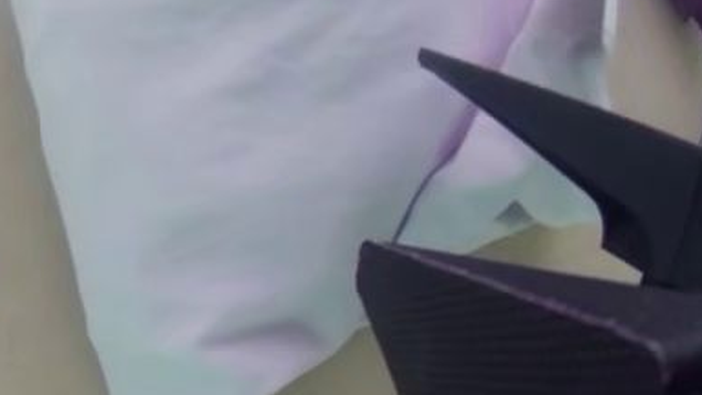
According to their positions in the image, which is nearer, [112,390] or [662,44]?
[112,390]

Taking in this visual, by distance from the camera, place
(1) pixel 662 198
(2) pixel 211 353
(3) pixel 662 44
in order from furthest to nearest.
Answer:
(3) pixel 662 44
(2) pixel 211 353
(1) pixel 662 198

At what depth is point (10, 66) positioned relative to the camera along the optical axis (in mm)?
181

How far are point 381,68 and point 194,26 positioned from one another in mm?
68

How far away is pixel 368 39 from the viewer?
0.691ft

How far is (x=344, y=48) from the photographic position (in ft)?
0.677

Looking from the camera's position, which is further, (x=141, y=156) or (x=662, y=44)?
(x=662, y=44)

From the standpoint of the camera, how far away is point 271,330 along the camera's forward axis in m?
0.205

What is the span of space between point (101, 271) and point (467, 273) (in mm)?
131

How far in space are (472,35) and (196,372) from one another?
0.512ft

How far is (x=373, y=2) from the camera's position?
0.689ft

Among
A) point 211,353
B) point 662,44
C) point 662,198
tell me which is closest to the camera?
point 662,198

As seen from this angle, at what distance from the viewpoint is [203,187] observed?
186mm

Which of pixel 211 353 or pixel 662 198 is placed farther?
pixel 211 353

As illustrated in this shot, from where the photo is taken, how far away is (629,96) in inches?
19.04

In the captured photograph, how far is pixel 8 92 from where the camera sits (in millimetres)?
181

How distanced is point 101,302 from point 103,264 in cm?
1.4

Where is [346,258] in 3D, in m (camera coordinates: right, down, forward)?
(-0.001, 0.021, 0.217)

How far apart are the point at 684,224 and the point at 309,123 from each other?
120 mm

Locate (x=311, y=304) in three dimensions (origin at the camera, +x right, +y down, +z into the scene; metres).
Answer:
(-0.012, 0.036, 0.212)

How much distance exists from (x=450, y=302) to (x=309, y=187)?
0.396 ft

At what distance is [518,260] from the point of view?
1.225ft

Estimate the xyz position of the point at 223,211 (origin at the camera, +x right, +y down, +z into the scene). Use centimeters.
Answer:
(-3.8, 0.4, 19.0)
